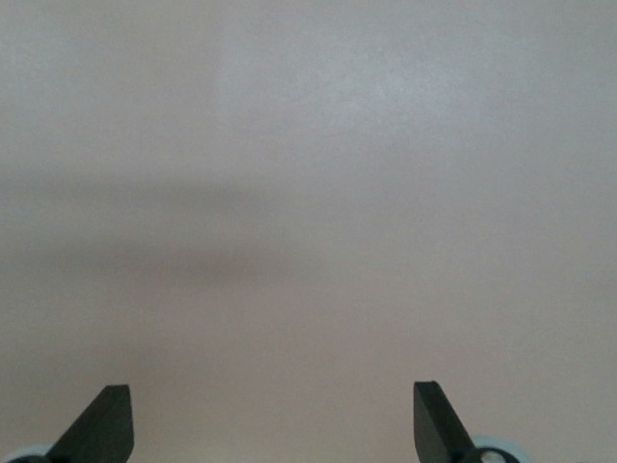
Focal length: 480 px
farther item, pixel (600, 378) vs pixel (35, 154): pixel (600, 378)
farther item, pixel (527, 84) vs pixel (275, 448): pixel (275, 448)
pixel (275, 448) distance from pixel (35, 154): 52 centimeters
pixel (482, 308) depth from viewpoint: 66 centimeters
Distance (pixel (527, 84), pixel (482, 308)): 30 centimeters
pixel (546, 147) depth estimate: 61 centimeters
